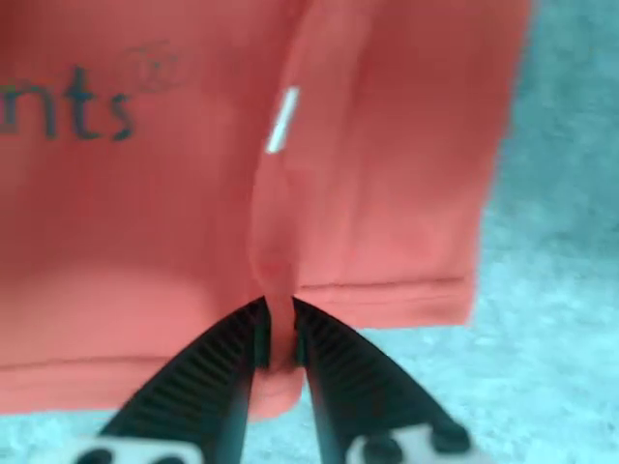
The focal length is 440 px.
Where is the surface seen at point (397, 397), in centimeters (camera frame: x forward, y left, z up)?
(8.9, -1.8, -3.4)

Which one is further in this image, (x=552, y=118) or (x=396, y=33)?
(x=552, y=118)

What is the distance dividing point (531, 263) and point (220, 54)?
0.137m

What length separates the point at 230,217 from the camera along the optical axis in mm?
135

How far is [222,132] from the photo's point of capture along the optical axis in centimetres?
12.8

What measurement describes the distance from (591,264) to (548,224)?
30mm

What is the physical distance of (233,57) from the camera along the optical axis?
12.2 cm

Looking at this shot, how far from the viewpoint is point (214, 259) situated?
0.454 feet

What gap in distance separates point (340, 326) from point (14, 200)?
3.87 inches

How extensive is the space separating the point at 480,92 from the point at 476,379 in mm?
123

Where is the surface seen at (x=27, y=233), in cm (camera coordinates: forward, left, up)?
(12.7, 8.1, 0.0)

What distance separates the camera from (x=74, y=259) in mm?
132

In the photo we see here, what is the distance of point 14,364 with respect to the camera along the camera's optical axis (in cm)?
13.7

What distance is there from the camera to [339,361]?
10.2cm

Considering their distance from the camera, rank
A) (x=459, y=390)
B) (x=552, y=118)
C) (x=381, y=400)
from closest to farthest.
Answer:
(x=381, y=400) < (x=552, y=118) < (x=459, y=390)

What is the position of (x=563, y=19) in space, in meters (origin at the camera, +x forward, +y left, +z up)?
(0.136, -0.079, 0.066)

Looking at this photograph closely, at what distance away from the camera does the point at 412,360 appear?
18.1cm

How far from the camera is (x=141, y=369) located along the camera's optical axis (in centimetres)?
14.4

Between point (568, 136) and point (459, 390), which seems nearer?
point (568, 136)

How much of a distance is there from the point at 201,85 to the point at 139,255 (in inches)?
2.14

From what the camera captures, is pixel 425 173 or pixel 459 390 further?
pixel 459 390

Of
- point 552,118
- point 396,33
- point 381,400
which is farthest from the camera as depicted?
point 552,118
